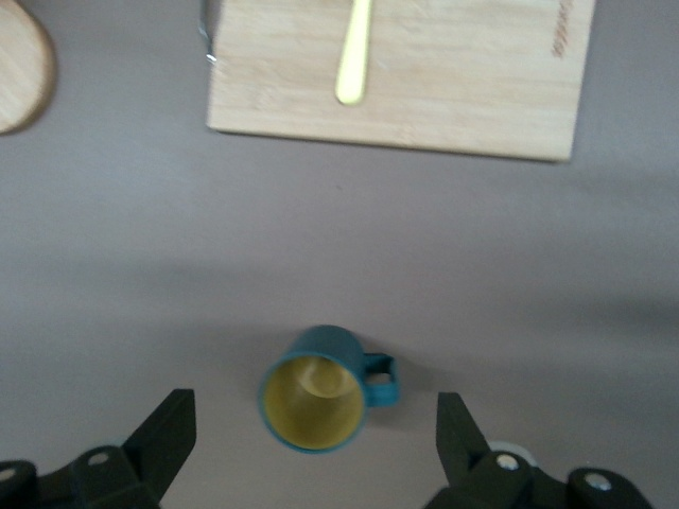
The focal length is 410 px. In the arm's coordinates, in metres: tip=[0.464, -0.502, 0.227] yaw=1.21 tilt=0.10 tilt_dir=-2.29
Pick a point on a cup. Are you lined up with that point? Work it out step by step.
Cup: pixel (315, 390)
Going straight down, the gripper lands at: (355, 309)
Gap right in the image ≈ -0.037 m
Gap up in the image ≈ -0.071 m
Image right, in the arm's axes = (cos(yaw), sin(yaw)) = (cos(1.21), sin(1.21)) = (0.353, 0.936)
Image up, in the arm's axes = (-sin(yaw), cos(yaw)) = (-0.936, 0.353)
Move = gap right × image right + gap up × image up = -0.037 × (0.353, 0.936) + (-0.071) × (-0.936, 0.353) = (0.053, -0.060) m
New position = tip + move = (0.464, -0.502) + (0.053, -0.060) = (0.517, -0.562) m
Distance to move = √(0.053² + (-0.060)²) = 0.080 m
Lined up (within 0.02 m)? 0.080 ≥ 0.02, so no
